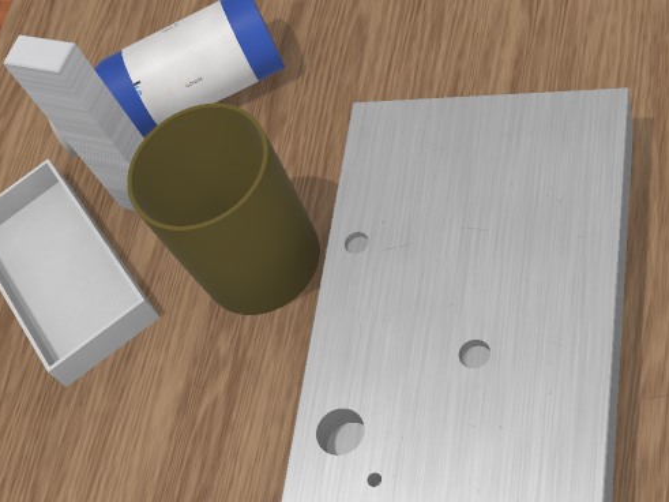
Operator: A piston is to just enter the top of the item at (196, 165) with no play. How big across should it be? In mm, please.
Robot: Approximately 59 millimeters.
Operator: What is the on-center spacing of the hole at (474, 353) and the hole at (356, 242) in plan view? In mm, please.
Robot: Approximately 77 millimeters.
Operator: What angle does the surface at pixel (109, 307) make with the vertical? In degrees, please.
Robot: Approximately 90 deg.
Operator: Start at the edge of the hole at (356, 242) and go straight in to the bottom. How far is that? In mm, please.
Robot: Approximately 4 millimeters.
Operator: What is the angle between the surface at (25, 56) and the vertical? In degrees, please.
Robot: Approximately 89 deg.
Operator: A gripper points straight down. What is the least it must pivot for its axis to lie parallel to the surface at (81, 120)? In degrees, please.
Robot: Approximately 0 deg.
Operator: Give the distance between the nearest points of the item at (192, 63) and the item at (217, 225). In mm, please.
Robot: Approximately 61 millimeters.
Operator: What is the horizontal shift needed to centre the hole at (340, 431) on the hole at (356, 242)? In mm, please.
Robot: Approximately 87 millimeters.
